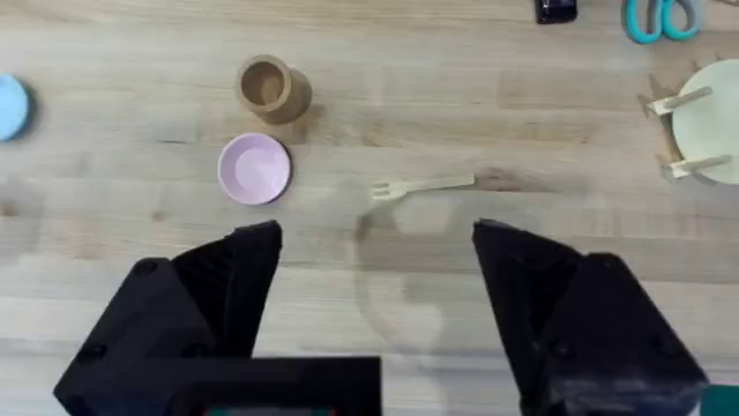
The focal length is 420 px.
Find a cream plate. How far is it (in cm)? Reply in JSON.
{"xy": [714, 138], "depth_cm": 40.7}
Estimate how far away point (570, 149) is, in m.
0.459
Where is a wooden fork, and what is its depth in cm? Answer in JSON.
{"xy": [422, 186], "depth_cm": 46.2}
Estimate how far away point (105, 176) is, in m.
0.482
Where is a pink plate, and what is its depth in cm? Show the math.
Position in the image: (255, 170)
Edges: (217, 169), (291, 169)
Size in the image = 291 - 217 = 74 px
Real size ≈ 8.2 cm
Distance = focal length × real size / size in the image = 420 × 8.2 / 74 = 46.5 cm
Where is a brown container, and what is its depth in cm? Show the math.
Position in the image: (274, 89)
Edges: (241, 69), (305, 112)
Size in the image = √((305 - 241)² + (112 - 69)²) = 77 px
Real size ≈ 7.7 cm
Distance = focal length × real size / size in the image = 420 × 7.7 / 77 = 42.0 cm
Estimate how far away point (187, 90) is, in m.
0.482
